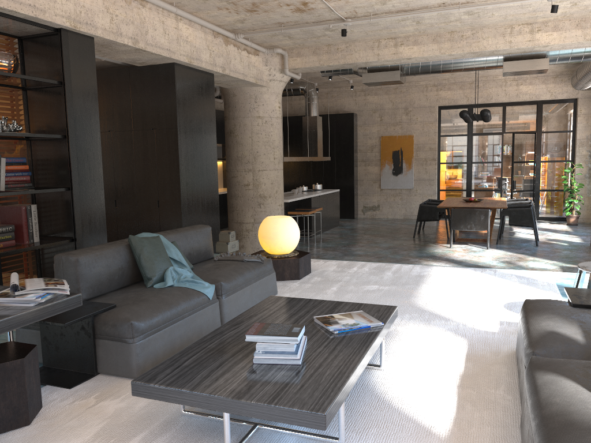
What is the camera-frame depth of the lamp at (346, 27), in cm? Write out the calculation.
Opposite edges: (347, 19), (343, 37)
Actual size parallel to the image plane ≈ 25.9 cm
Size in pixels = sqrt((347 - 343)^2 + (37 - 19)^2) = 18 px
Focal length ≈ 510 px
Distance = focal length * actual size / size in pixels = 510 * 25.9 / 18 = 733.8 cm
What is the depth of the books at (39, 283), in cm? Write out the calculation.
Opposite edges: (10, 283), (69, 286)
Actual size parallel to the image plane ≈ 32.1 cm
Size in pixels = sqrt((69 - 10)^2 + (286 - 283)^2) = 59 px
Distance = focal length * actual size / size in pixels = 510 * 32.1 / 59 = 277.5 cm
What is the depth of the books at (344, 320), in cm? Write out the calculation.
Opposite edges: (313, 317), (383, 325)
Actual size parallel to the image plane ≈ 40.6 cm
Size in pixels = sqrt((383 - 313)^2 + (325 - 317)^2) = 70 px
Distance = focal length * actual size / size in pixels = 510 * 40.6 / 70 = 295.8 cm
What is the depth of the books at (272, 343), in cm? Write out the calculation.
Opposite edges: (245, 340), (306, 340)
Actual size parallel to the image plane ≈ 30.5 cm
Size in pixels = 306 - 245 = 61 px
Distance = focal length * actual size / size in pixels = 510 * 30.5 / 61 = 255.0 cm
